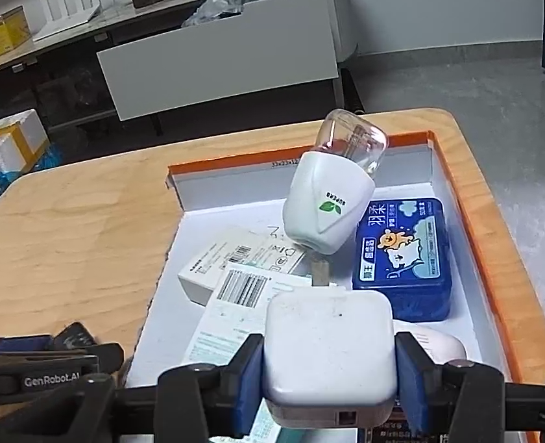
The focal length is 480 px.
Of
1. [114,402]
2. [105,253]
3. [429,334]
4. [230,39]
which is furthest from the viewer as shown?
[230,39]

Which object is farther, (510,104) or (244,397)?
(510,104)

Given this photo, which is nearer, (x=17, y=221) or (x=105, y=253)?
(x=105, y=253)

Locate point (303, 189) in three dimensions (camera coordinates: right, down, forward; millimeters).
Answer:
(20, -21, 312)

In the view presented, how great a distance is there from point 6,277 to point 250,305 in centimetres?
31.5

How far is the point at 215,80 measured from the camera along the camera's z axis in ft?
3.963

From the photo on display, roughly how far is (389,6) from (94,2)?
3.318ft

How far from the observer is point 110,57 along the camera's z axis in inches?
45.55

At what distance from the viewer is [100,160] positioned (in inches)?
23.64

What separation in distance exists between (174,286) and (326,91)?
4.202 ft

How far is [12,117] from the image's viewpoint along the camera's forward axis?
134.9 centimetres

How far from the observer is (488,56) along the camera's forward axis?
157.2cm

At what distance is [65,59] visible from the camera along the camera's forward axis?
133.7 centimetres

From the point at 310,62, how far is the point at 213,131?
452mm

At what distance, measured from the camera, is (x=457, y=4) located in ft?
4.837

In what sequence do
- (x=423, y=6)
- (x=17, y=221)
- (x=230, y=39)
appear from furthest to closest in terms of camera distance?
(x=423, y=6)
(x=230, y=39)
(x=17, y=221)

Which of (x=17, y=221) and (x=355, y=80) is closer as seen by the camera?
(x=17, y=221)

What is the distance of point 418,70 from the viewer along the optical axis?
160.9 centimetres

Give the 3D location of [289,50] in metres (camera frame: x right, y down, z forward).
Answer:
(0.037, -0.425, 1.155)

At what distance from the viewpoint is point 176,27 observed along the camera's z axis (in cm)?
123.0

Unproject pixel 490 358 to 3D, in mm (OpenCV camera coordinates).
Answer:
(115, 74, 233)

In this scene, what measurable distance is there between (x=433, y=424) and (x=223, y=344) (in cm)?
17.3

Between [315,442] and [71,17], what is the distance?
1.617 metres
